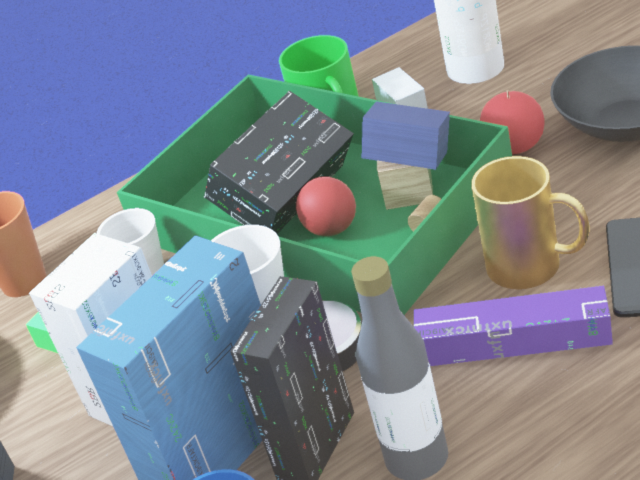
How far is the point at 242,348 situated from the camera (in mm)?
1041

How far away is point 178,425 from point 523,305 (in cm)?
35.9

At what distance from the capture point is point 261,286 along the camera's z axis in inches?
49.62

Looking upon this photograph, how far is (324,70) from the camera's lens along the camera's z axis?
5.033ft

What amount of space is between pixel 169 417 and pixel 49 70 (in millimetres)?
2474

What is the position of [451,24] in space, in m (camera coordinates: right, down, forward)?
(0.166, -0.272, 1.553)

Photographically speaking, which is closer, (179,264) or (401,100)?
(179,264)

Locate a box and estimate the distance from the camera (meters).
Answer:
(179, 365), 1.065 meters

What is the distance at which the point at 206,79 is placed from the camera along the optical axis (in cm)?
316.4

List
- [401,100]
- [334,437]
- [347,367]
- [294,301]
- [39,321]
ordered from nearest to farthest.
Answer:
[294,301] < [334,437] < [347,367] < [39,321] < [401,100]

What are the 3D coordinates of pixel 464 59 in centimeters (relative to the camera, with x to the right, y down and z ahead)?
(18.6, -23.2, 157.9)

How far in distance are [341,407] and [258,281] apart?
16.8 cm

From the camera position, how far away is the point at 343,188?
138.0cm

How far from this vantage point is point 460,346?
1202 mm

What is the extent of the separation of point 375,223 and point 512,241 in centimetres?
21.7

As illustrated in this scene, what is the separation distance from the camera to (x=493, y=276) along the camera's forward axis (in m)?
1.291

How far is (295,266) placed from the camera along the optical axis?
1.322 meters

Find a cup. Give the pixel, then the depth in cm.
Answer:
[18,248], 140.9 cm
